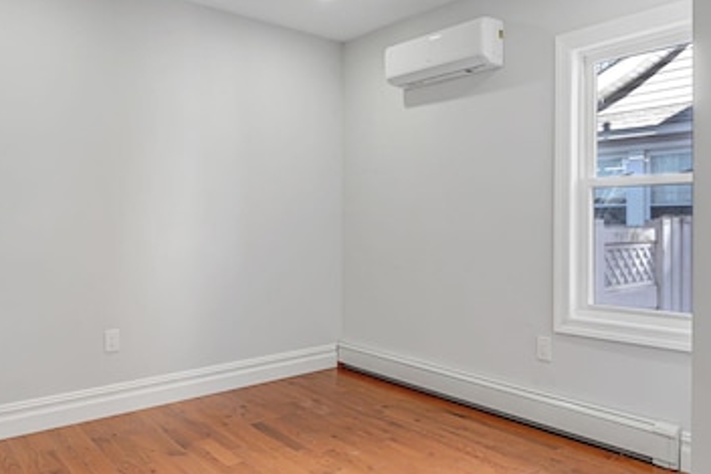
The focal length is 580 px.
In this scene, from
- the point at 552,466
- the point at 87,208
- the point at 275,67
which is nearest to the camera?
the point at 552,466

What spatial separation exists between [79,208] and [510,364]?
2.55 m

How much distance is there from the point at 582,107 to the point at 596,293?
0.98 metres

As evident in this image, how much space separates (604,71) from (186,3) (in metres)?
2.50

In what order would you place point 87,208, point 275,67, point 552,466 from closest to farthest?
point 552,466
point 87,208
point 275,67

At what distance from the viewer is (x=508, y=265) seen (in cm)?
330

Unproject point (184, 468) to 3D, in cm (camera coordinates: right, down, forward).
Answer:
(-76, 103, 264)

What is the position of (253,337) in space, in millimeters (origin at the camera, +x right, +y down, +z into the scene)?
(-691, 681, 3976)

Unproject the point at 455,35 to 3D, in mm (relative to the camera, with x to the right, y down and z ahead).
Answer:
(581, -1175, 3321)

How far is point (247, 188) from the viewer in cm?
393

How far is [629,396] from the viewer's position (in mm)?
2782

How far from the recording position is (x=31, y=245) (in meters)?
3.06

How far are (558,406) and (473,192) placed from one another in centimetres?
128

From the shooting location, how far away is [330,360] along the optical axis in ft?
14.4

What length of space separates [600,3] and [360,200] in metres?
2.08

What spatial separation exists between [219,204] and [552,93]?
2146 mm

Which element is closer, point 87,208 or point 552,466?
point 552,466

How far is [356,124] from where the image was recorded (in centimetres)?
430

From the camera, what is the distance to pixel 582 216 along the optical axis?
301cm

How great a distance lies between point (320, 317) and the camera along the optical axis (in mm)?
4357

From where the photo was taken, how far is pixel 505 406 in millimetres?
3273

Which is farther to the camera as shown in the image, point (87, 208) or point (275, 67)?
point (275, 67)

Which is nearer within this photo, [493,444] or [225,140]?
[493,444]
